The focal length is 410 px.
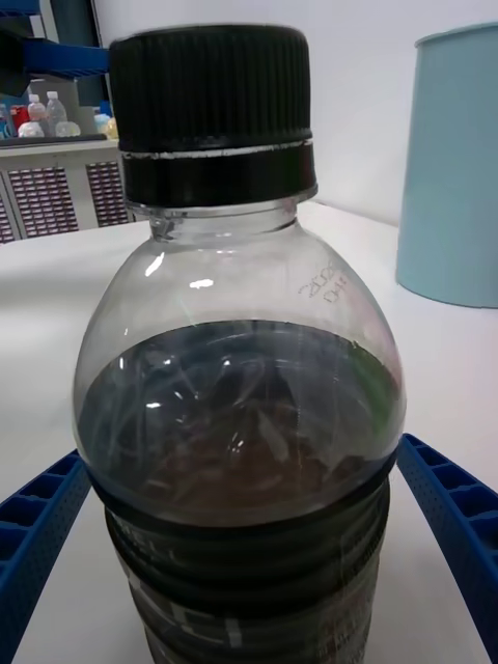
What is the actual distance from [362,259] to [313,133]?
403 mm

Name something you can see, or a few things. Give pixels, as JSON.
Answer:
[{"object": "bottle", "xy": [239, 415]}]

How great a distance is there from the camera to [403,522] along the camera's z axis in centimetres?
19.0

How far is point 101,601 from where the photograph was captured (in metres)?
0.17

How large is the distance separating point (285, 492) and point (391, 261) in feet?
1.54

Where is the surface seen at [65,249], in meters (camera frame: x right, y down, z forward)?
(-0.284, -0.136, 0.645)

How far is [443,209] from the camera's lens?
36.0 cm

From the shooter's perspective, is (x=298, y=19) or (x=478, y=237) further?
(x=298, y=19)

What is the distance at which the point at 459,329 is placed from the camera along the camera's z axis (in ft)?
1.13

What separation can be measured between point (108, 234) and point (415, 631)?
0.69 m

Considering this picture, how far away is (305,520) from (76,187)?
61.14 inches

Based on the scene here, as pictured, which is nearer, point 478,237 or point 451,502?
point 451,502

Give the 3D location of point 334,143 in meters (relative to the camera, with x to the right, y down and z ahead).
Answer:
(0.163, -0.349, 0.738)

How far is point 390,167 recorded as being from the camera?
63.0 centimetres

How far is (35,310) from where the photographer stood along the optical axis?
0.44 metres

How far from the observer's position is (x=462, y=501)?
110 millimetres

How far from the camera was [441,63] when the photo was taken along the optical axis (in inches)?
12.63

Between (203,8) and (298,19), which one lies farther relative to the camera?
(203,8)
